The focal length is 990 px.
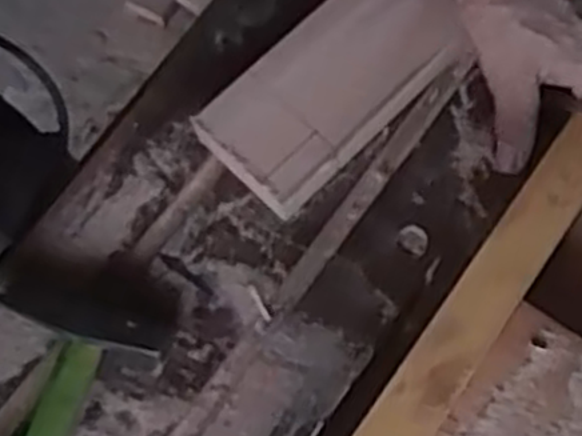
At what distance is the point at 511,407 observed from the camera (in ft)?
1.561

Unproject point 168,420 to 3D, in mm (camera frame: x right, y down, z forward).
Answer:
(-63, 107, 540)

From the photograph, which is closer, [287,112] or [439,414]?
[439,414]

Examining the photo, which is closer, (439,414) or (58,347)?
(439,414)

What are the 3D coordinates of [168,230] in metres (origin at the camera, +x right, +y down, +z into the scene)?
(-0.068, 0.006, 0.571)

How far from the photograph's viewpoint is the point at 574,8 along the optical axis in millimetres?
505

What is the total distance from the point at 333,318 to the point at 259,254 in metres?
0.056

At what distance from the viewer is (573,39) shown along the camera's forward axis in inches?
19.77

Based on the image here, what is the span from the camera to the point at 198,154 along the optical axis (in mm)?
581

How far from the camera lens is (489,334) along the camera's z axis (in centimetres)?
47.8

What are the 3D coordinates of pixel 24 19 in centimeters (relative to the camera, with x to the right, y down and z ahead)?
(-39.7, -30.0, 152.4)

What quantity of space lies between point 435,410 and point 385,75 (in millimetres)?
189

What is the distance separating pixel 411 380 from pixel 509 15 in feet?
0.640

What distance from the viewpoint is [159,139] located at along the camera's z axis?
584mm

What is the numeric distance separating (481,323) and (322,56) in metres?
0.180

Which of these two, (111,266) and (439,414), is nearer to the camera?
(439,414)

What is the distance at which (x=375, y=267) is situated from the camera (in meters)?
0.554

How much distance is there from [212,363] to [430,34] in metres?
0.218

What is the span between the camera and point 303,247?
561mm

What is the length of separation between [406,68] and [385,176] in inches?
2.65

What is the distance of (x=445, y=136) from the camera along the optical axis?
57.3cm
